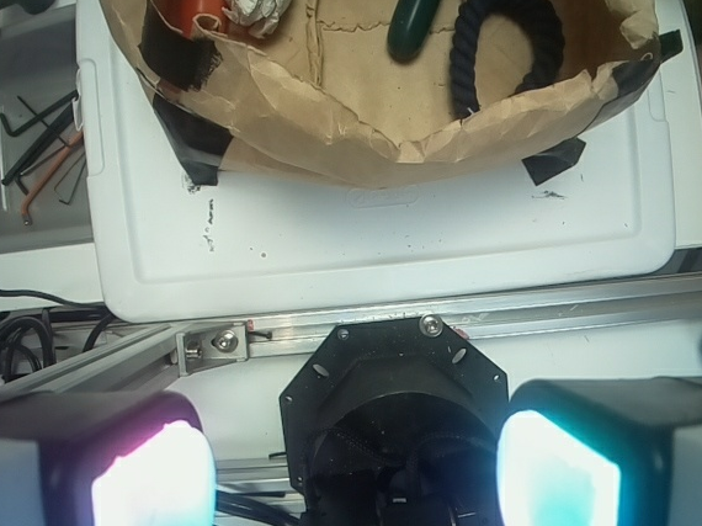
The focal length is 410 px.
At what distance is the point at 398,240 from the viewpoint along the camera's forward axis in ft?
0.92

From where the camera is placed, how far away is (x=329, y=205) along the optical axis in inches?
10.95

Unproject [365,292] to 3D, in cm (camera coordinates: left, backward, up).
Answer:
(-1.0, -27.4, -2.0)

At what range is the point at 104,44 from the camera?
0.27 m

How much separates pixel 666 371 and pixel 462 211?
0.649 feet

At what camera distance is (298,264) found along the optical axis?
273 mm

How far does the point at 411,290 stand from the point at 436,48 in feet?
0.54

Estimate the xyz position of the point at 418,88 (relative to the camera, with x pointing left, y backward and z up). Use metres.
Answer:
(-0.046, -0.277, 0.119)

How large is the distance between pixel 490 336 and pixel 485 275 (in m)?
0.04

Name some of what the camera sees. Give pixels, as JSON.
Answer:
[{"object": "blue rope", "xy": [462, 48]}]

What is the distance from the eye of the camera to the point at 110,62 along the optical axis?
0.890ft

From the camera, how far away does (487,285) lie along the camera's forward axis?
0.920ft

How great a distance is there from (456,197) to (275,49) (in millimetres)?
157

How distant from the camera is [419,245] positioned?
0.920ft

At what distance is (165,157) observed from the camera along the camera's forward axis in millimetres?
272
